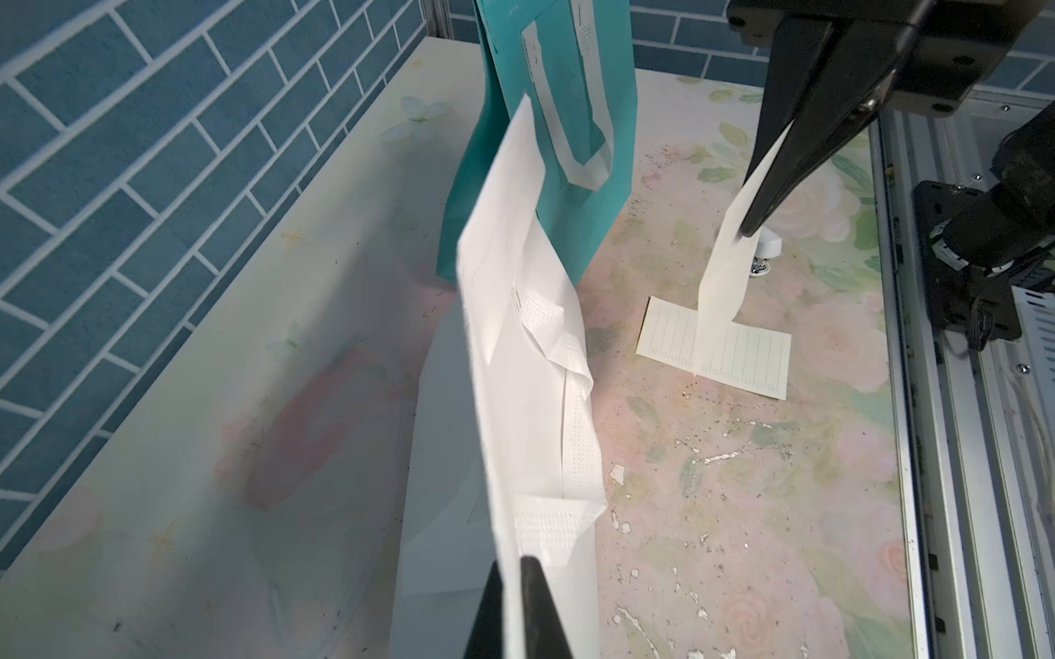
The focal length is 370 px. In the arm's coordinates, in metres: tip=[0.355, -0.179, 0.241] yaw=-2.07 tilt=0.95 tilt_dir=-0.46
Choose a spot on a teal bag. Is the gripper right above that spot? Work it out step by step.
Teal bag: pixel (558, 51)
Spot straight below the gripper: (516, 562)
Error right in the image: about 0.028 m
Error up in the image: about 0.283 m
Image right, in the arm's axes = (cos(yaw), sin(yaw)) = (cos(-2.07), sin(-2.07)) = (-0.479, -0.878)
Image up, in the arm's axes = (-sin(yaw), cos(yaw)) = (0.878, -0.479)
Move = error right * image right + error up * image up = 0.028 * (-0.479, -0.878) + 0.283 * (0.878, -0.479) = (0.235, -0.160) m
Goal = tip + move = (0.355, -0.179) + (0.235, -0.160) = (0.590, -0.339) m
Length of the move = sqrt(0.235^2 + (-0.160)^2) = 0.284 m
Lined up (within 0.02 m)? 0.284 >= 0.02, so no
